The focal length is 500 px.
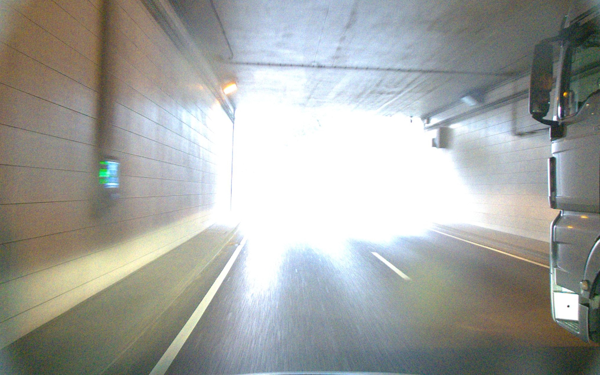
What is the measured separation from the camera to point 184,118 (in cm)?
1079

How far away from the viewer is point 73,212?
5.24 m

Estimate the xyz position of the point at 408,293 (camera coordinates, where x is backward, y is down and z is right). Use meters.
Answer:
(-7.14, 1.47, 1.46)

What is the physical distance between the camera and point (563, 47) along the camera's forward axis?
4622 millimetres

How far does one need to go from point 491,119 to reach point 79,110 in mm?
13964

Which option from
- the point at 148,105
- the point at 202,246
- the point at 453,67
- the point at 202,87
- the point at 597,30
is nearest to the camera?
the point at 597,30

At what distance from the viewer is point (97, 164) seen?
5.88m

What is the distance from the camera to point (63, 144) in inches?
196

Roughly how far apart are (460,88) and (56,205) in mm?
14666

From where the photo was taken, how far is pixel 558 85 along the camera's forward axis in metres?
4.70

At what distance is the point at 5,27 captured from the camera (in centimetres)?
391

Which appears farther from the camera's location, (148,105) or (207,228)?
(207,228)

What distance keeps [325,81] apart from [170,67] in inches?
304

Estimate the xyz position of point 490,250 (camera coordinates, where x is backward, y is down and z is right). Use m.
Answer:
(-12.14, 1.51, 4.46)

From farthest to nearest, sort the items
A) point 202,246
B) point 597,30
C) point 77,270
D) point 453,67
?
1. point 453,67
2. point 202,246
3. point 77,270
4. point 597,30

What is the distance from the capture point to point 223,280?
8106 mm

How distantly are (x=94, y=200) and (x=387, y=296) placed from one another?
3986 millimetres

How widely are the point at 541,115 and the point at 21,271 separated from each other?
4.79m

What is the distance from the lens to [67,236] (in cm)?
517

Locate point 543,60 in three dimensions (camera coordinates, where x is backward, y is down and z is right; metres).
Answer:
(-4.61, -1.08, 2.19)

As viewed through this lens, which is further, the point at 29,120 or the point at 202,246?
the point at 202,246

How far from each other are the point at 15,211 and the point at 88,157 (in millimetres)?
1498
